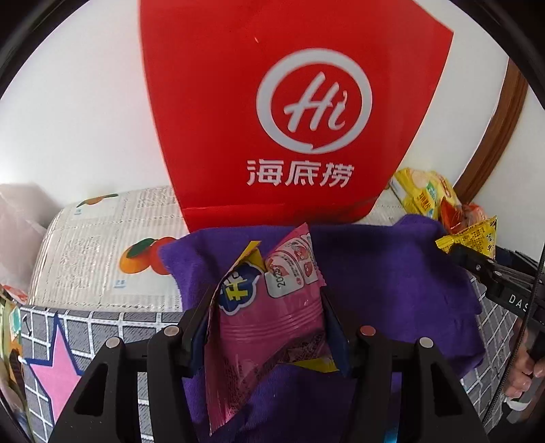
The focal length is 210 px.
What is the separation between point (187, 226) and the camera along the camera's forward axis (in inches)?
8.27

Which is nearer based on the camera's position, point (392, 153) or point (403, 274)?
point (392, 153)

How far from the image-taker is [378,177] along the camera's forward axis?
0.19 m

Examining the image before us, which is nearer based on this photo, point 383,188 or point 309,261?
point 309,261

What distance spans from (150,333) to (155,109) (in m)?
0.18

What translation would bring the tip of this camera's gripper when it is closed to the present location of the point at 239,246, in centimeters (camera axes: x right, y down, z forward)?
(-2.7, -2.5, 6.3)

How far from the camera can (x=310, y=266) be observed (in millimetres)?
102

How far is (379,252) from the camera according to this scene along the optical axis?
0.23 m

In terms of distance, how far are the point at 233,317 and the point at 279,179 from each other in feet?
0.42

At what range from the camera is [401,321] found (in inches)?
7.31

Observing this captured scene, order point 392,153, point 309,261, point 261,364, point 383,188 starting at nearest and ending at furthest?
point 261,364
point 309,261
point 392,153
point 383,188

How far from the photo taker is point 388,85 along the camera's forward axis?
10.3cm

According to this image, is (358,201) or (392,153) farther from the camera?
(358,201)

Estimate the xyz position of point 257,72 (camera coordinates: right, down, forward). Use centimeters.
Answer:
(-0.7, -9.7, 9.6)

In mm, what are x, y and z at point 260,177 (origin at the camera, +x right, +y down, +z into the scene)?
(-7, -50, 172)

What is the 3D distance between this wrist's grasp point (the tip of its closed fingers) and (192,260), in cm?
8.0

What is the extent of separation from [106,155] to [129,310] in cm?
21.0

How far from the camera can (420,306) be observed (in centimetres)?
19.7

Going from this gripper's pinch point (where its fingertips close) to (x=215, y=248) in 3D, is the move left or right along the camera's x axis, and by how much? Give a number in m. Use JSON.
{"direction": "left", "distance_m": 0.048}

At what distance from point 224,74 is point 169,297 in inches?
7.66

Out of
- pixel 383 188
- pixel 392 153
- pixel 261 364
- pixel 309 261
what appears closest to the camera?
pixel 261 364

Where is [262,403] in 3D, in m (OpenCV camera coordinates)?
(-0.005, 0.139, 0.133)

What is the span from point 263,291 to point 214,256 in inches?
4.50

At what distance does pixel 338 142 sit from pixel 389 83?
0.215 ft

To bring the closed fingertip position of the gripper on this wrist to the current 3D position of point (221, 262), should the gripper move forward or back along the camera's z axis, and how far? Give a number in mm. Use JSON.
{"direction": "forward", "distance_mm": 57}

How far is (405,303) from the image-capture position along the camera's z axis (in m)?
0.20

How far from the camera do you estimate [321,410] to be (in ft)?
0.43
